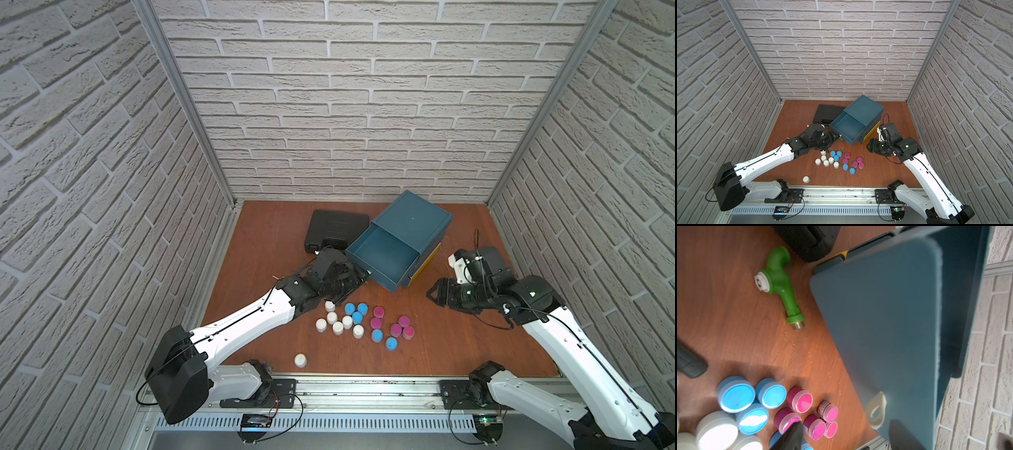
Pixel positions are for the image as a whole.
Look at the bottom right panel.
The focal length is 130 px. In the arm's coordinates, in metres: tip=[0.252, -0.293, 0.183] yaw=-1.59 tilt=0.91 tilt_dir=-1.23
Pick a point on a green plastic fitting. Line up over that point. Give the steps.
Green plastic fitting: pixel (781, 286)
Spot straight below the gripper: (761, 371)
Offset right in the image ≈ 0.030 m
Offset up in the image ≈ 0.114 m
Image right, in the arm's axes = (cos(yaw), sin(yaw)) = (cos(-1.59), sin(-1.59)) = (-0.019, -1.000)
Image up, in the arm's axes = (-sin(yaw), cos(yaw)) = (1.000, -0.019)
Move = offset right × image right + offset up × image up = 0.030 × (-0.019, -1.000) + 0.114 × (1.000, -0.019) = (0.113, -0.032) m
New position = tip + move = (0.252, -0.293) + (0.113, -0.032) = (0.365, -0.325) m
Distance to move = √(0.113² + (-0.032)²) = 0.117 m
Lined up to begin with (within 0.02 m)? 0.117 ≥ 0.02, so no
